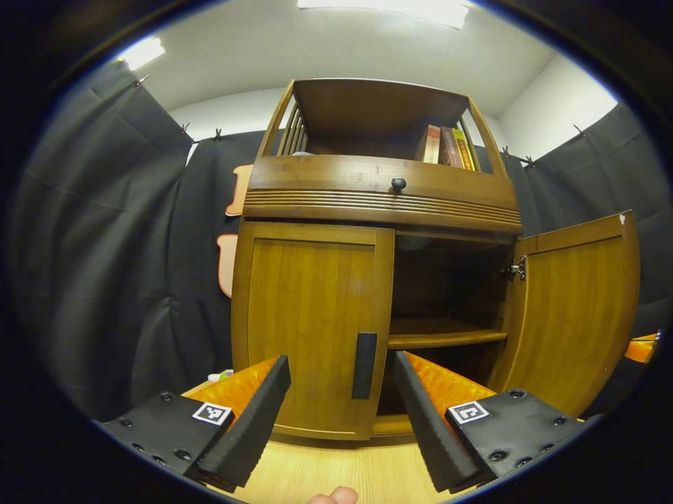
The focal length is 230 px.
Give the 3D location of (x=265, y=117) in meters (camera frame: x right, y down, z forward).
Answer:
(-0.545, -1.165, 1.363)

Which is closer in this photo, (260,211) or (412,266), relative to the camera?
(260,211)

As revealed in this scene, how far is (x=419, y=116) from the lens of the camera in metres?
0.608

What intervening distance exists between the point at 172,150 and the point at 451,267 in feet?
4.528

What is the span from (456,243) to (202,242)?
98.9 centimetres

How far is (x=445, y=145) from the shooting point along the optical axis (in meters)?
0.534

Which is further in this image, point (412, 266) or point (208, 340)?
point (208, 340)

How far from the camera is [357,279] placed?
1.165 ft

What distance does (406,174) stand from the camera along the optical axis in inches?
14.80

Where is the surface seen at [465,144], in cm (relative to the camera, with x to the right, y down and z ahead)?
(39.3, -37.8, 53.2)

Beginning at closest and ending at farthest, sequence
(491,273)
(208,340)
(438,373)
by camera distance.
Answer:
(438,373) → (491,273) → (208,340)

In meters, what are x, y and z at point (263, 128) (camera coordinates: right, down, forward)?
(-0.411, -0.787, 1.031)

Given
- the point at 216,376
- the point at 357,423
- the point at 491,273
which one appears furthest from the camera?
the point at 216,376

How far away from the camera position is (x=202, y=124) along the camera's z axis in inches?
56.20

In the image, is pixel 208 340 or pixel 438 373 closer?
pixel 438 373

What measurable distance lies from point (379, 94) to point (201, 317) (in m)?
1.244

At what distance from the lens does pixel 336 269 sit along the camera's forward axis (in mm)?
358

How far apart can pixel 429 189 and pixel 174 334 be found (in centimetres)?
111.4

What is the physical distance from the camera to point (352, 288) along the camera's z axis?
35.4 centimetres

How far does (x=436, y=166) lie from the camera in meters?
0.378

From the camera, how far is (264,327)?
349 millimetres

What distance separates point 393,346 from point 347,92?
793 millimetres

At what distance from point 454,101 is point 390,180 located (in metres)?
0.519
